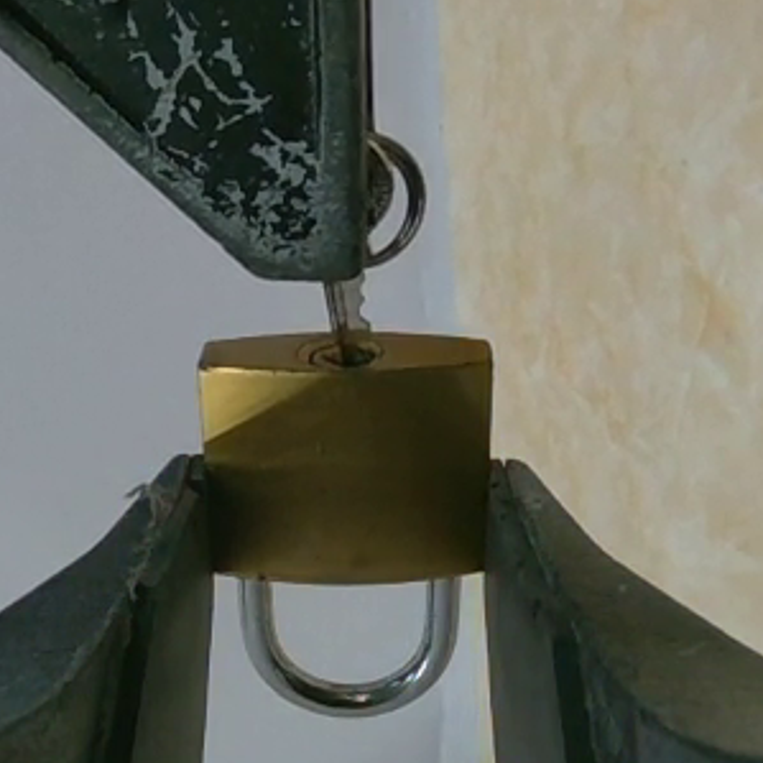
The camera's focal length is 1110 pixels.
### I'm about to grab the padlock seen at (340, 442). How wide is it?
0.035 meters

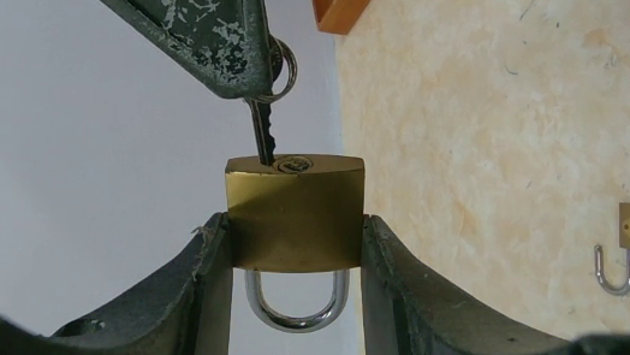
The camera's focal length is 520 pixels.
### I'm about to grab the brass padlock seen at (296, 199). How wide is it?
0.035 meters

